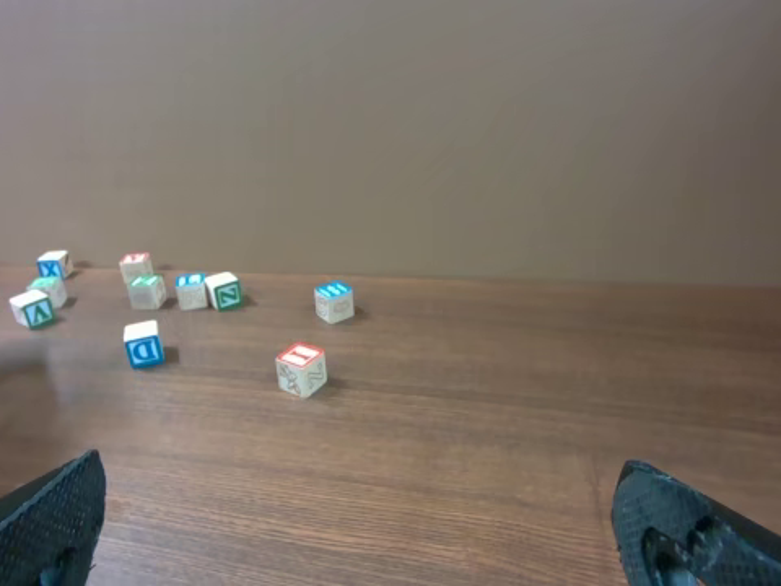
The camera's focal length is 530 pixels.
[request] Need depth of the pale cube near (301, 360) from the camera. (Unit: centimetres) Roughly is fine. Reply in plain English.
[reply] The pale cube near (301, 360) appears at a camera distance of 43 cm.
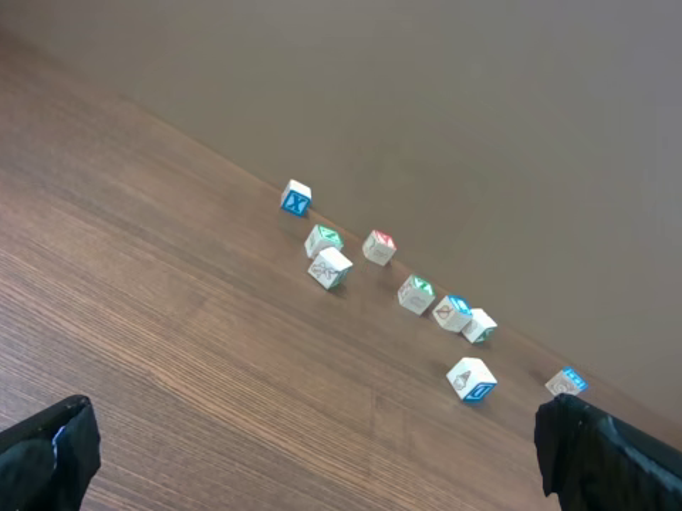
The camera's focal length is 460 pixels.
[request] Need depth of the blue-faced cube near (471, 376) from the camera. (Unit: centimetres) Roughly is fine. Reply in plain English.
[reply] The blue-faced cube near (471, 376) appears at a camera distance of 45 cm.
